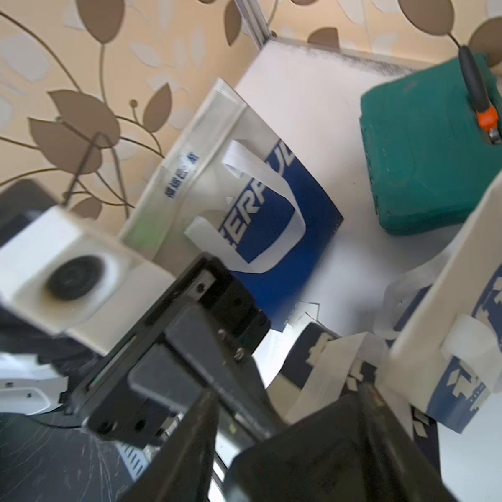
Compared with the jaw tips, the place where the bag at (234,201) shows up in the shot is higher.
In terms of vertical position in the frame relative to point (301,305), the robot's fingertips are further down.
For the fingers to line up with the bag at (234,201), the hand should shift 5 cm to the left.
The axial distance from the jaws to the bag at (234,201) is 21 cm.
